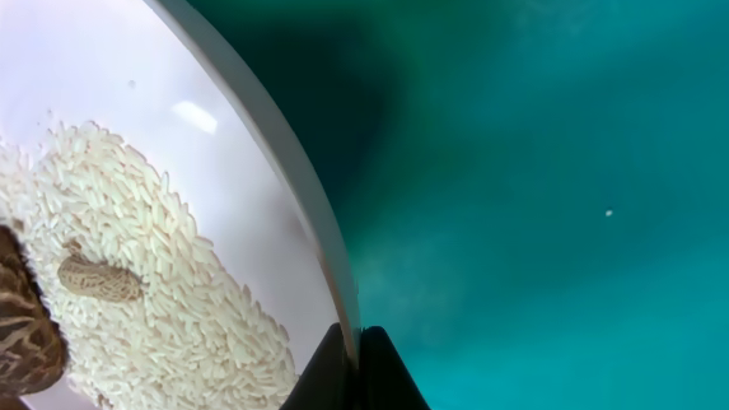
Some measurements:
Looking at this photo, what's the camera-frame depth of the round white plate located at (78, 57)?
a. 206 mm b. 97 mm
b
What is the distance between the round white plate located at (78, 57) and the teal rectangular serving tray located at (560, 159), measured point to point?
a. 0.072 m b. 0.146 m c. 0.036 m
b
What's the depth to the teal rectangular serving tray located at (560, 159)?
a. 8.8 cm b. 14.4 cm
b
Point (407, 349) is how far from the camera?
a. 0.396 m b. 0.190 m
b
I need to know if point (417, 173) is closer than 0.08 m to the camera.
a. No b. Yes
a
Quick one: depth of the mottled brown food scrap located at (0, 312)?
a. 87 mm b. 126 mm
b
